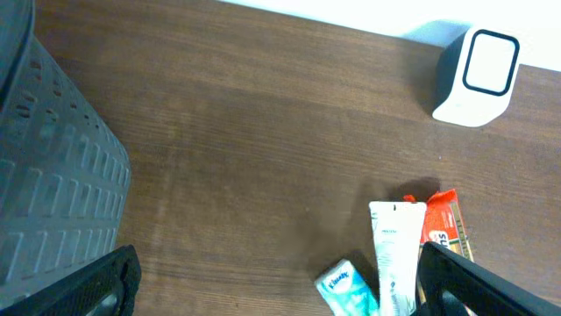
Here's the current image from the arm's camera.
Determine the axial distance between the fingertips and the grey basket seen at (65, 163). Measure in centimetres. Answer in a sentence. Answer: The forward distance from the fingertips along the approach axis to the grey basket seen at (65, 163) is 11.4 centimetres.
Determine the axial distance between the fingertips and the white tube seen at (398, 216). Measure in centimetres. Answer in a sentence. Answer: The forward distance from the fingertips along the approach axis to the white tube seen at (398, 216) is 23.8 centimetres.
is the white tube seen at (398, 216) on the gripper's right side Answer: yep
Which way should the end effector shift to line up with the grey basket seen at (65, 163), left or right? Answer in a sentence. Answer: Measured against the claw, the grey basket seen at (65, 163) lies left.
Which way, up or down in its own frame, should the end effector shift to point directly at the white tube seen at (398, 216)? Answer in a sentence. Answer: To aim directly at the white tube seen at (398, 216), the end effector must shift, in its own frame, down.
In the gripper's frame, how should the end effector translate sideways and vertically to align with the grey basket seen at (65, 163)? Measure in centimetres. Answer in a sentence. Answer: The sideways and vertical offset from the gripper's axis to the grey basket seen at (65, 163) is 15.9 centimetres left and 2.2 centimetres down.
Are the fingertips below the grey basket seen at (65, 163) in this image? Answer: Yep.
